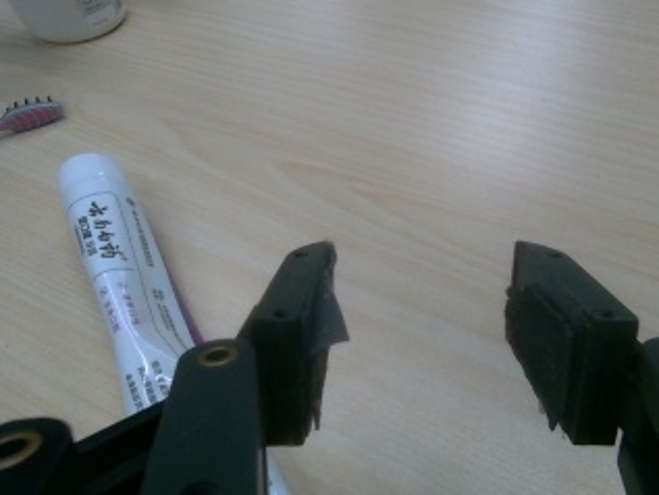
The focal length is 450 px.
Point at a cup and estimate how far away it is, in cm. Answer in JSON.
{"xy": [65, 19], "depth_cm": 31.3}
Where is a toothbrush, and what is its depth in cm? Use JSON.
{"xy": [28, 115], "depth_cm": 26.3}
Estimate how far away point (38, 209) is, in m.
0.23
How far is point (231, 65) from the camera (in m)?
0.31
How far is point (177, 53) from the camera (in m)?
0.32
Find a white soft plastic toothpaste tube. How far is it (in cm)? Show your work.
Location: (148, 321)
Opposite edges: (95, 287), (164, 266)
Span in the image = √((164 − 95)² + (287 − 266)²) = 72 px
Real span ≈ 2.6 cm
Distance = focal length × real span / span in the image = 450 × 2.6 / 72 = 16.2 cm
